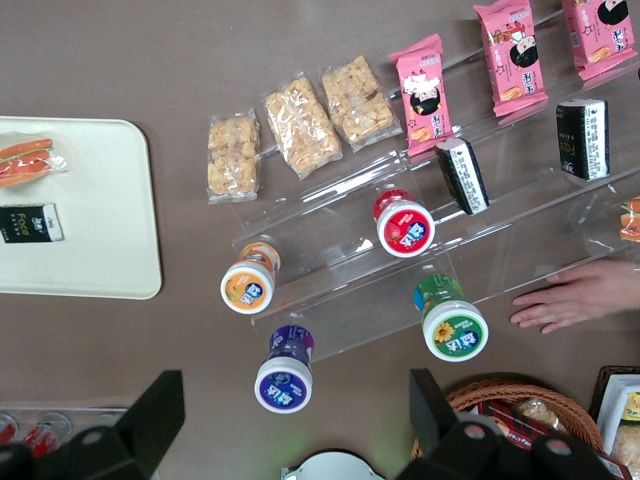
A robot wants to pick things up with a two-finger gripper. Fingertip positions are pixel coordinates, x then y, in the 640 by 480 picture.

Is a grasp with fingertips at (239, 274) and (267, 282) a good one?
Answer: No

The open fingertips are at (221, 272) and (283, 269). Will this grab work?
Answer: Yes

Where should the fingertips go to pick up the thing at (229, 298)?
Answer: [[222, 263], [282, 294]]

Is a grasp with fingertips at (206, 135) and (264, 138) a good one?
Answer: Yes

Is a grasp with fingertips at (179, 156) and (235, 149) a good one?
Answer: No

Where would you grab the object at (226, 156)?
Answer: [[203, 157], [268, 157]]

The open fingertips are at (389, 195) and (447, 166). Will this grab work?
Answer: No

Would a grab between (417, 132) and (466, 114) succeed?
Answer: No

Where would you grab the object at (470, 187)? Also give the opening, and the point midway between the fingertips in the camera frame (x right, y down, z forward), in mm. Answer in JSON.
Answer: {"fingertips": [[435, 184], [482, 165]], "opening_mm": 51, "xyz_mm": [143, -70, 409]}

